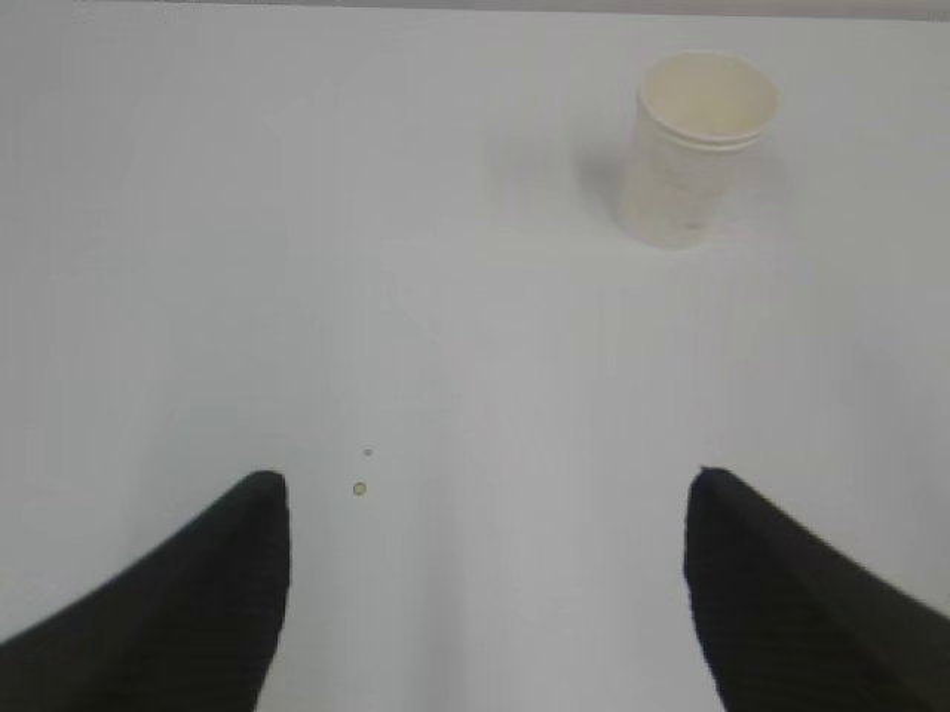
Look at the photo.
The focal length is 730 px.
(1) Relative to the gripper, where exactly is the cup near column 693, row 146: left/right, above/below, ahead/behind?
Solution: 102 mm to the right, 29 mm up, 266 mm forward
